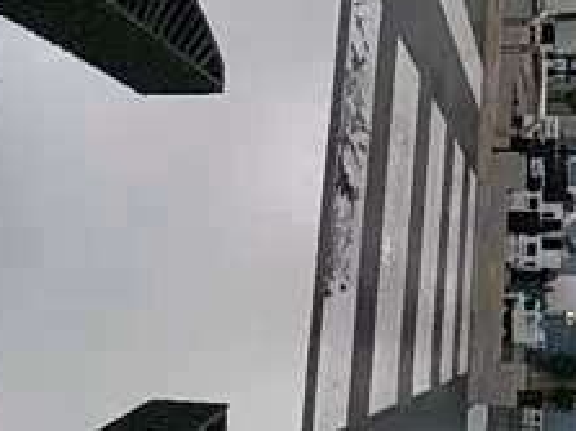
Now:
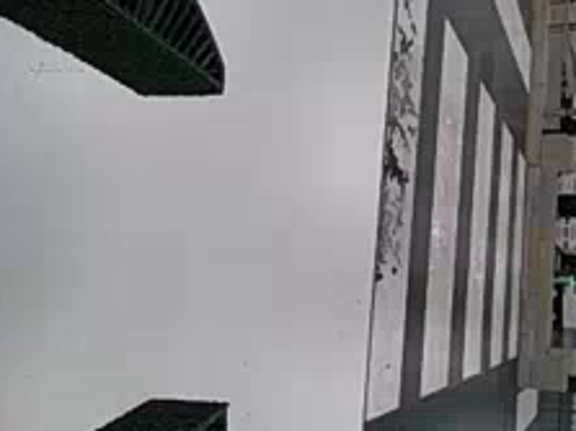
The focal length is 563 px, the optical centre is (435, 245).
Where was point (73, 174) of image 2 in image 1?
out of view
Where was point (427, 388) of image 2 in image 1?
[375, 406]
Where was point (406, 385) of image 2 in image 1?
[354, 404]
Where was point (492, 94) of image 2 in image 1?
[443, 112]
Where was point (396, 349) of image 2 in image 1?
[344, 367]
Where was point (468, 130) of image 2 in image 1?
[420, 147]
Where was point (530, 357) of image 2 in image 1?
[480, 373]
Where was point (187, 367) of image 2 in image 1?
[111, 401]
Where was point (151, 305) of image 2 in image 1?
[73, 340]
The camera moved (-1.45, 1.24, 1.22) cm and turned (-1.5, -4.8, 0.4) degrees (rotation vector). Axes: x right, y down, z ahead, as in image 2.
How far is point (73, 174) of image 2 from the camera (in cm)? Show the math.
Match in image 1: out of view, so can't triangulate
Depth: about 26.8 cm
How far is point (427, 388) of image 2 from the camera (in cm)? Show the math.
Match in image 1: (375, 406)
Lens distortion: small
Corrected for the turn = (375, 406) rotated by (1.5, 4.8, -0.4) degrees = (424, 390)
Disparity in x = 424 - 427 = -3 px, too small to triangulate
Depth: about 327.9 cm
